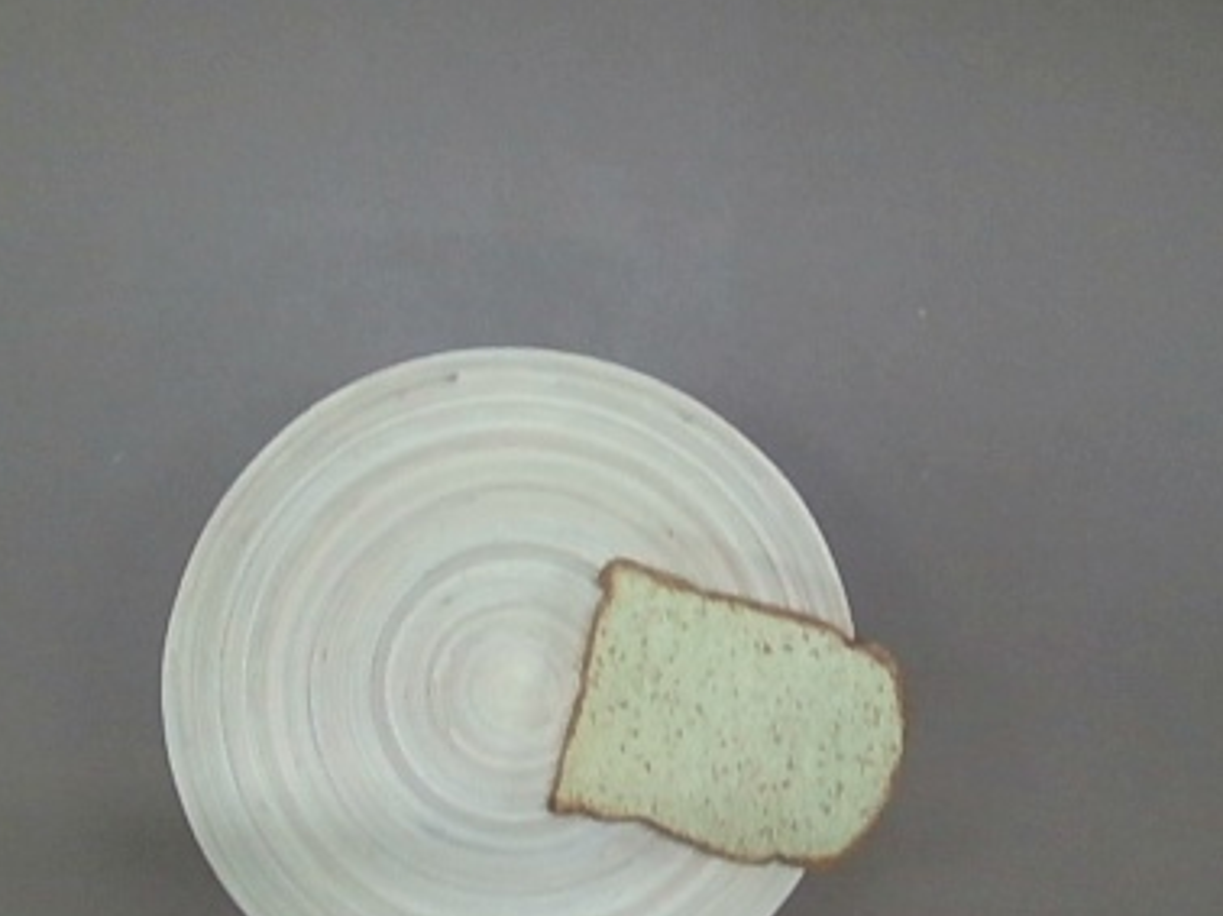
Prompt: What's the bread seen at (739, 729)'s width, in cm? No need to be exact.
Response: about 14 cm

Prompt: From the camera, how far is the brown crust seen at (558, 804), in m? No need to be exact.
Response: about 0.56 m

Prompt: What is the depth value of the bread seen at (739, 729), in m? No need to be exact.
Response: about 0.54 m

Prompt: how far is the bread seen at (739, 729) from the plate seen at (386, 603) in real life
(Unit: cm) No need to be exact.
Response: about 17 cm

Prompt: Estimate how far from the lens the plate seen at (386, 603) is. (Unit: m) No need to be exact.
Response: about 0.56 m

